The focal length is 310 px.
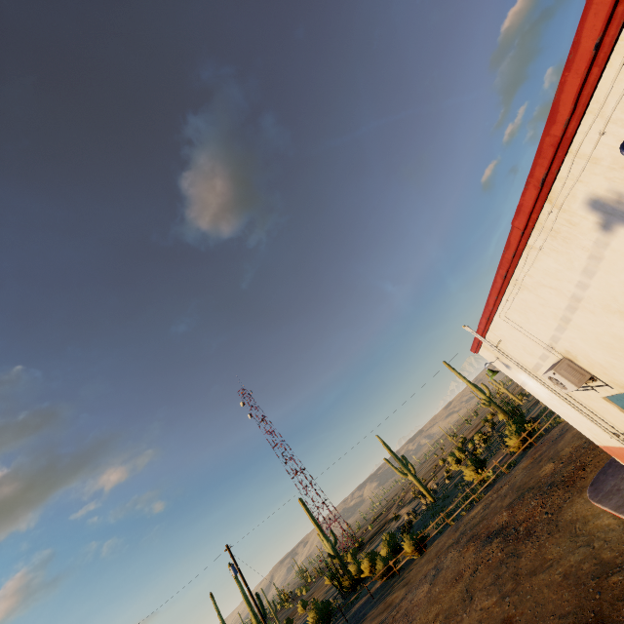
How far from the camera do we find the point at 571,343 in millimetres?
5945

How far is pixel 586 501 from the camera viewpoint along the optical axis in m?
9.23

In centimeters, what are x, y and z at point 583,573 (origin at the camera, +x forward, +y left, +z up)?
(692, -602, -580)

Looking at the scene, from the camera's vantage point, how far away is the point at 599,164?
3029mm

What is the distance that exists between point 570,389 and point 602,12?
6643 mm

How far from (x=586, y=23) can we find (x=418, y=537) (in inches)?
1027

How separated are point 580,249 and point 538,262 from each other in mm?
836

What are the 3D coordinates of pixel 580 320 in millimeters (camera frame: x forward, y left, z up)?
(5172, -4453, -137)

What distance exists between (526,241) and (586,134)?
6.26ft

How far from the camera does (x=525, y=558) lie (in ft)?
30.6

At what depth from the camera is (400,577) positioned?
813 inches

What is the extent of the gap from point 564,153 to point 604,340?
3.64 meters

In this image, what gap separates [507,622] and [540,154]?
34.5ft

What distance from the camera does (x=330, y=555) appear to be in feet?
103

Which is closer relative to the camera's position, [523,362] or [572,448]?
[523,362]

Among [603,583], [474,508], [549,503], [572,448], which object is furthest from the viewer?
[474,508]

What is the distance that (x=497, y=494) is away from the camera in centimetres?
1738

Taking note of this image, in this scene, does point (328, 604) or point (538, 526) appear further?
point (328, 604)

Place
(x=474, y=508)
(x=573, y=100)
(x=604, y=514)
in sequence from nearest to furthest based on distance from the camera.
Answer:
(x=573, y=100) < (x=604, y=514) < (x=474, y=508)

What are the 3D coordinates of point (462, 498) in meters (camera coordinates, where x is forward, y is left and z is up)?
(23.62, -11.41, -14.14)

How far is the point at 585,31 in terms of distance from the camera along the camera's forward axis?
7.52ft

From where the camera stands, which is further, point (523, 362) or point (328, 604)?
point (328, 604)

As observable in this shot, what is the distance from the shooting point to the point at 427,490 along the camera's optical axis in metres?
39.1
